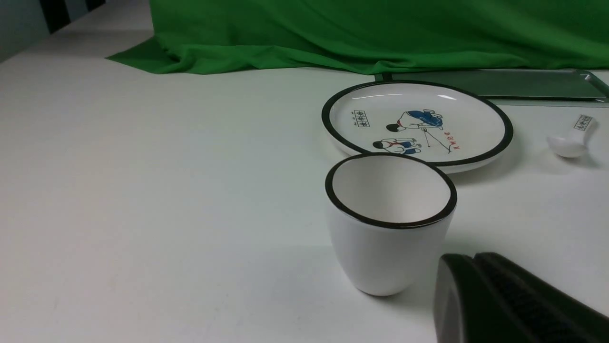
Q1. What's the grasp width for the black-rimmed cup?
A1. 0.069 m

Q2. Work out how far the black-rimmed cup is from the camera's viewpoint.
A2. 0.294 m

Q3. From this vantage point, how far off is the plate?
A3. 0.481 m

